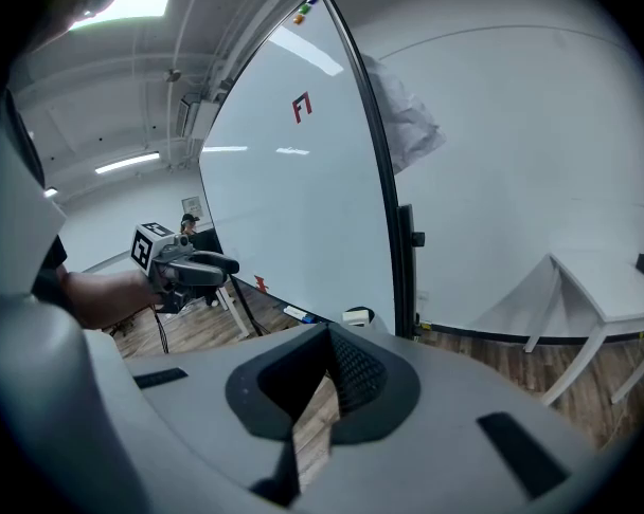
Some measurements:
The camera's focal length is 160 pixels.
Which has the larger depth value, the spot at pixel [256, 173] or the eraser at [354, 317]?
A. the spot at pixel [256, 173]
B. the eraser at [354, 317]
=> A
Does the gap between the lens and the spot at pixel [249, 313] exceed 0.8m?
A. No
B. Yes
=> B
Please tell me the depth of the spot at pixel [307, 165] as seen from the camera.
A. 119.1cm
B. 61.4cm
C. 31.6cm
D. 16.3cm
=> C
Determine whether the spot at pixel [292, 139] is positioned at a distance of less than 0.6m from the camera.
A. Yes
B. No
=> A
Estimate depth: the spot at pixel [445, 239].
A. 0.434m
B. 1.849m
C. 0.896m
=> C
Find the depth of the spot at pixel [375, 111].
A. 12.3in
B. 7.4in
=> B
